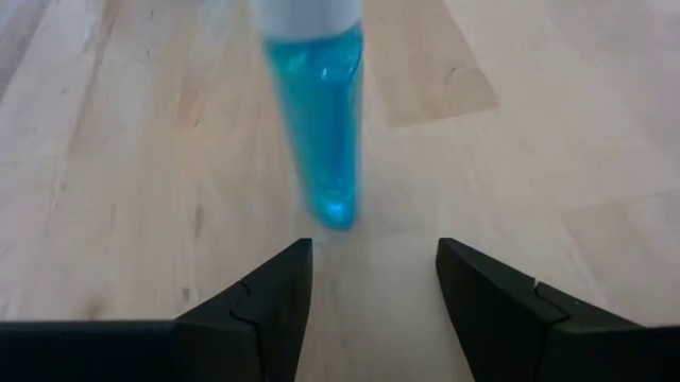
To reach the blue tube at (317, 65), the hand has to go left.
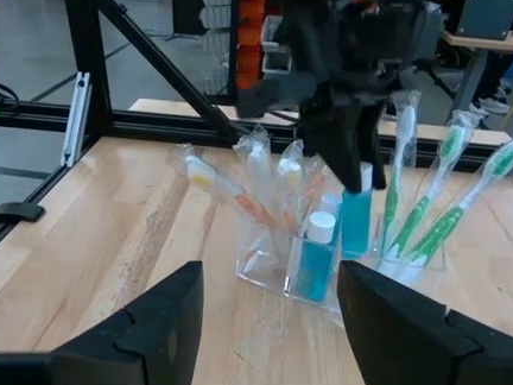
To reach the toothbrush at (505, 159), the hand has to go right.
